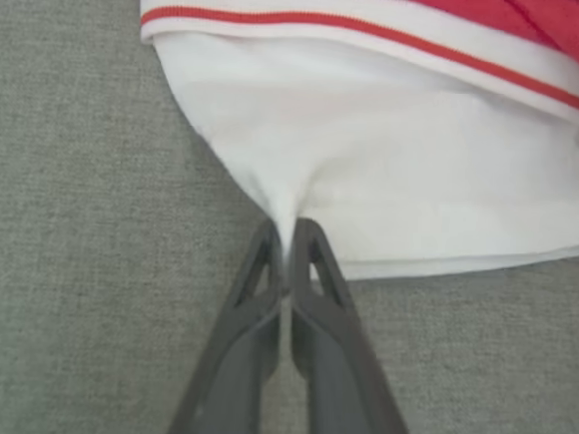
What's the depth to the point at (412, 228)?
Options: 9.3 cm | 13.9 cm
13.9 cm
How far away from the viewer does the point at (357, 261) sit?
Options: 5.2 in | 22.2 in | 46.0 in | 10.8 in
5.2 in
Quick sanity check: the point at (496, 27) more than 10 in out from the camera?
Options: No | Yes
No
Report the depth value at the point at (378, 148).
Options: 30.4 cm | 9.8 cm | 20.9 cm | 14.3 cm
14.3 cm
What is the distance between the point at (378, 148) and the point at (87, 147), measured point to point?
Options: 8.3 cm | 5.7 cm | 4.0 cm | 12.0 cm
8.3 cm
